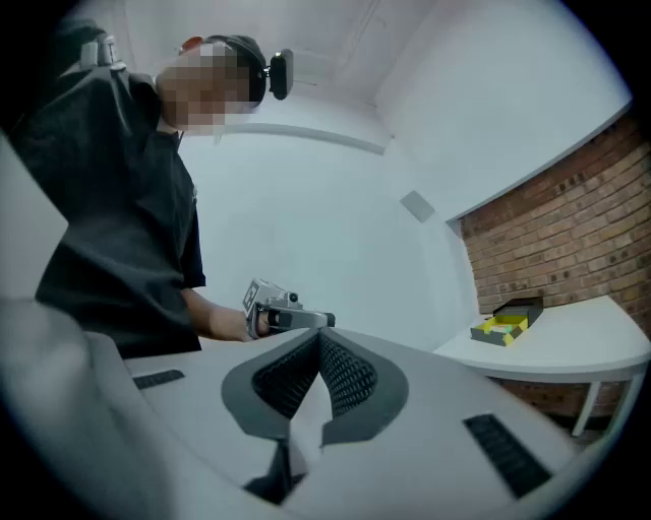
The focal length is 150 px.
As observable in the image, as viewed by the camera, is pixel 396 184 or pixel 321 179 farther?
pixel 396 184

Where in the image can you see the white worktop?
(576, 349)

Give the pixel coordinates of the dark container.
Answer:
[507,323]

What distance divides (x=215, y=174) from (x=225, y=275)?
0.64 metres

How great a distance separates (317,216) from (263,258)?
14.65 inches

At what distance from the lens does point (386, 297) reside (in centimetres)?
81.8

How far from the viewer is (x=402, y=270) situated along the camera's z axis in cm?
89.6

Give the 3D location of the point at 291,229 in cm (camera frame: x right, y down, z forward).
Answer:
(-17.3, -14.9, 78.3)

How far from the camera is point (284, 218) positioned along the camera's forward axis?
2.585ft

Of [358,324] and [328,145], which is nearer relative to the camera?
[358,324]

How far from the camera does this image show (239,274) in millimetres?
651

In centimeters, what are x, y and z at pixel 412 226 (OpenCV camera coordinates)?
(64.9, -22.6, 103.0)

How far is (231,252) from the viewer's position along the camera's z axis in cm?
66.6

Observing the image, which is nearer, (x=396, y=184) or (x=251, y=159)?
(x=251, y=159)

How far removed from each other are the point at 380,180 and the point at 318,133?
64.6 cm

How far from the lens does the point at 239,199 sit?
2.452 feet

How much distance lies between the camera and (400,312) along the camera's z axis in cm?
81.5

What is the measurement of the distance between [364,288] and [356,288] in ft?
0.16

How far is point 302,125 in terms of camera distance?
1020mm
